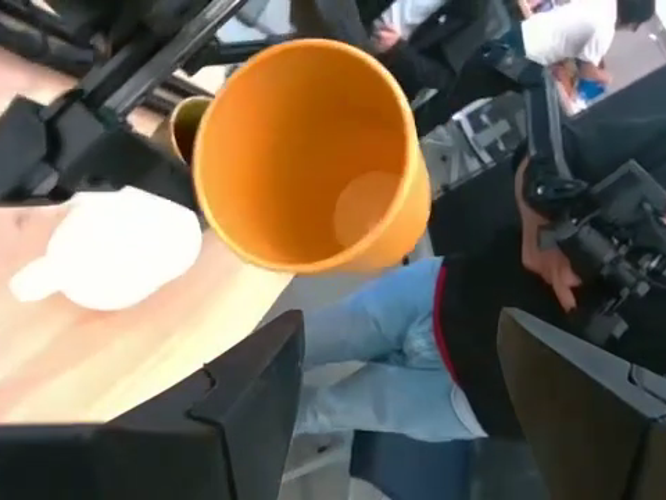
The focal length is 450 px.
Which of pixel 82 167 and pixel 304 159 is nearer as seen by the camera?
pixel 82 167

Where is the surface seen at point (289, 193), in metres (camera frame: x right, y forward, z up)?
(-0.019, 0.198, 0.024)

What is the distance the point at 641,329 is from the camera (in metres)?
0.587

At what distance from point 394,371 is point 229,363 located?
936 mm

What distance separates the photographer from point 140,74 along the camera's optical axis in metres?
0.177

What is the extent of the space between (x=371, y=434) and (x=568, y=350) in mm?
1181

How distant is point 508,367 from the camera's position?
98 millimetres

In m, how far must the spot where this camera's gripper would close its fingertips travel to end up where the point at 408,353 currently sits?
0.860

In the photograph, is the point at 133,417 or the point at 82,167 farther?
the point at 82,167

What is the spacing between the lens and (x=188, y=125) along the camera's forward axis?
408 millimetres

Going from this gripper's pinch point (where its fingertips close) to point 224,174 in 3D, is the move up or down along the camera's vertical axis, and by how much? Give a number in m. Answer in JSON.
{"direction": "up", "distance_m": 0.048}

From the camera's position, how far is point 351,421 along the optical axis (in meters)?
1.067

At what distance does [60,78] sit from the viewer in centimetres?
60.2

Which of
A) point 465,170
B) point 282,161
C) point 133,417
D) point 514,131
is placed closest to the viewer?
point 133,417

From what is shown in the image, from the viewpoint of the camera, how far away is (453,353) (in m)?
0.798

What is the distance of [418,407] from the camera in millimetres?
897

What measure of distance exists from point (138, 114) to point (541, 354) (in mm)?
703

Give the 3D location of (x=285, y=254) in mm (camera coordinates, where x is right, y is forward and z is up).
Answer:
(-17, 167, -2)

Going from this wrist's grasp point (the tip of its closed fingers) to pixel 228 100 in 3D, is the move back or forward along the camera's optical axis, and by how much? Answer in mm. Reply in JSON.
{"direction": "forward", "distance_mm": 53}

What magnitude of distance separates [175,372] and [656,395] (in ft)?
1.304

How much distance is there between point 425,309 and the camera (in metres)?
0.881

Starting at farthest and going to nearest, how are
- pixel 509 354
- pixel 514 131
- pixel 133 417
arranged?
1. pixel 514 131
2. pixel 509 354
3. pixel 133 417

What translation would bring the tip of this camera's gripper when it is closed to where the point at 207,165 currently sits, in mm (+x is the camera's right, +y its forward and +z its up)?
(-62, 54, 50)

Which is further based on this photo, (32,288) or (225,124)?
(32,288)

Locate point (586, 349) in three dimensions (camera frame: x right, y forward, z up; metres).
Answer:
(0.047, 0.079, -0.018)

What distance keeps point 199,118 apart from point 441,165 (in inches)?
122.34

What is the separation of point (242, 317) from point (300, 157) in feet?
1.014
